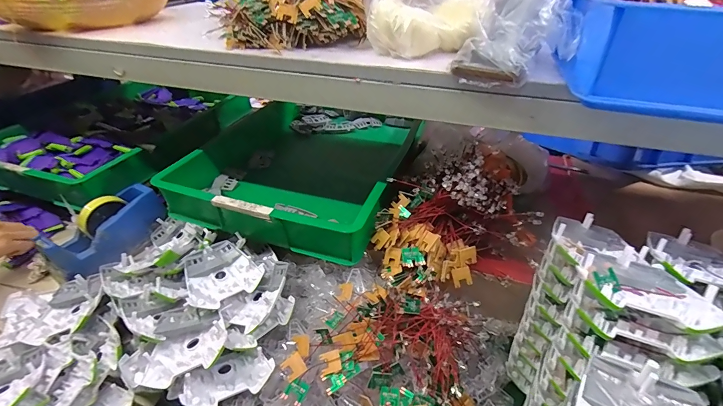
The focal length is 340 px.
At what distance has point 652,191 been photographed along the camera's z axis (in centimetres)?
66.9

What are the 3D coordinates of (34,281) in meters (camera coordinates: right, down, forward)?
(-0.585, 0.140, 0.611)

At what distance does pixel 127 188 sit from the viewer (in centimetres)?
67.6

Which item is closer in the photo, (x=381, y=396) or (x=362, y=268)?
(x=381, y=396)

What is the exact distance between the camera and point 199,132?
32.46 inches

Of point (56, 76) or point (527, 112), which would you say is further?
point (56, 76)

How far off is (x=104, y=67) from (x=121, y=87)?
1.912 feet

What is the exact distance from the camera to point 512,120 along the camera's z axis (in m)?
0.392

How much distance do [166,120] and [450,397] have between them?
0.846 m

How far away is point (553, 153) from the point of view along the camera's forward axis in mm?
820

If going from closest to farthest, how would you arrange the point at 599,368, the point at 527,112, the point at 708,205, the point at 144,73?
the point at 599,368, the point at 527,112, the point at 144,73, the point at 708,205

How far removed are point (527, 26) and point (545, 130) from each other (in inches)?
4.43

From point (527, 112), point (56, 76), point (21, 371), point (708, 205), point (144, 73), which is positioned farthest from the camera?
point (56, 76)

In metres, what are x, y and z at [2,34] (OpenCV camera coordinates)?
(-0.689, -0.323, 0.656)

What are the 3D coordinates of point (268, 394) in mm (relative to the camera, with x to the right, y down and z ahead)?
(-112, 229, 409)

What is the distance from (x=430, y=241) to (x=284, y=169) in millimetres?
402

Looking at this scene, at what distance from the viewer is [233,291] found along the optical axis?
1.572 ft

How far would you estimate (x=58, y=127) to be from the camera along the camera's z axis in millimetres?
809

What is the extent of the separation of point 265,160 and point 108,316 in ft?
1.281

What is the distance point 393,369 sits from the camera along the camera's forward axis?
42.0 centimetres

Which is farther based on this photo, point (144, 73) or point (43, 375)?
point (144, 73)

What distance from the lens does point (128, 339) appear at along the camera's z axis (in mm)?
493
